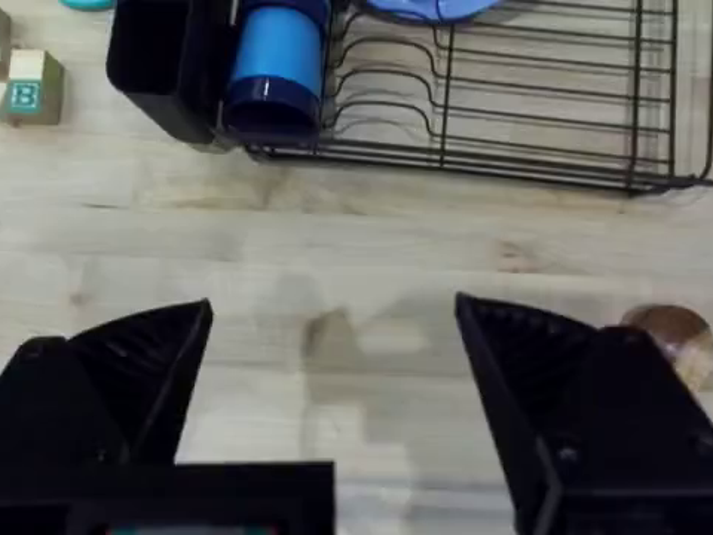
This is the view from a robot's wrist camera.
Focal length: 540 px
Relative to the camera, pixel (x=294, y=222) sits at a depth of 478 mm.
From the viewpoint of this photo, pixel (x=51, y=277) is 469 mm away.
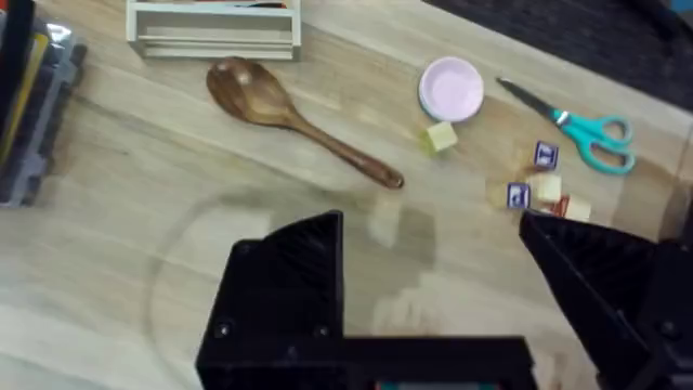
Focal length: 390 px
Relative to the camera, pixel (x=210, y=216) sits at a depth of 447 mm.
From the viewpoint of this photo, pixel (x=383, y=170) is 464 mm away.
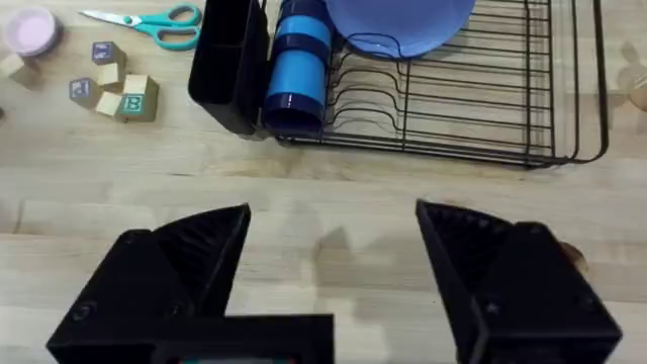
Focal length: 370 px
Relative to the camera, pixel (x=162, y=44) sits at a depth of 548 mm.
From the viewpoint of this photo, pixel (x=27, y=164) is 522 mm away.
